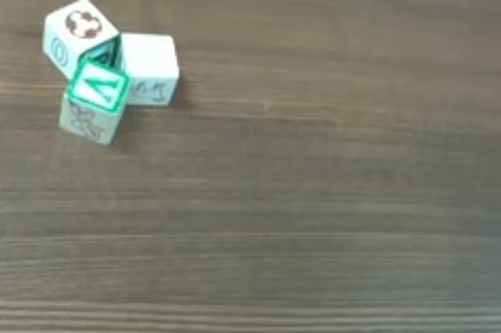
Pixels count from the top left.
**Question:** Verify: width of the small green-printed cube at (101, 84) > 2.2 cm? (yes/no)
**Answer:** yes

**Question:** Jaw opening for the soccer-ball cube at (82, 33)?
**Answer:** 4.1 cm

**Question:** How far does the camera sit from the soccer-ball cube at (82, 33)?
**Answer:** 38.4 cm

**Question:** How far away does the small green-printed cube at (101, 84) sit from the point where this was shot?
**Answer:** 37.2 cm

